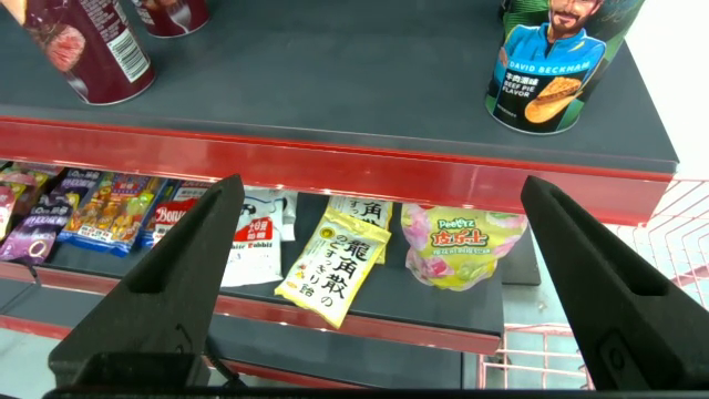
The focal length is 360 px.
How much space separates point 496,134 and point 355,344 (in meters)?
0.855

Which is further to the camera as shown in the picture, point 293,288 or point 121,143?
point 293,288

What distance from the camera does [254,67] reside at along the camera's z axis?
1.053 ft

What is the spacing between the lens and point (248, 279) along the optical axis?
0.652m

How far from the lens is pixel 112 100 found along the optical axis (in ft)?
0.974

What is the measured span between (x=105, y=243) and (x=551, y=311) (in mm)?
1216

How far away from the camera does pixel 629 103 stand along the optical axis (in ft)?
0.875

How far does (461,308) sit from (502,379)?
1.729 ft

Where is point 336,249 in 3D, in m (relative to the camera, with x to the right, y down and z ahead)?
(-0.032, 0.093, 0.673)

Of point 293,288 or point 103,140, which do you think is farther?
point 293,288

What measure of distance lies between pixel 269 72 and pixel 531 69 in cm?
20.8

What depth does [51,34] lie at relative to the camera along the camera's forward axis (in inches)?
10.02

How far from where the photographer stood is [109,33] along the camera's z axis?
271mm

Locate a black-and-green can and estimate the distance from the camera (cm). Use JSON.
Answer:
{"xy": [554, 61], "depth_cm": 20.8}

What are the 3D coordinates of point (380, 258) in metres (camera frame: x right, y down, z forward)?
(0.051, 0.111, 0.684)

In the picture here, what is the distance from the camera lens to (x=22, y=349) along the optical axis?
1.062 m

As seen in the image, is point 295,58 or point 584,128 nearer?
point 584,128

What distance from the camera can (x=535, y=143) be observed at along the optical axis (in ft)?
0.813
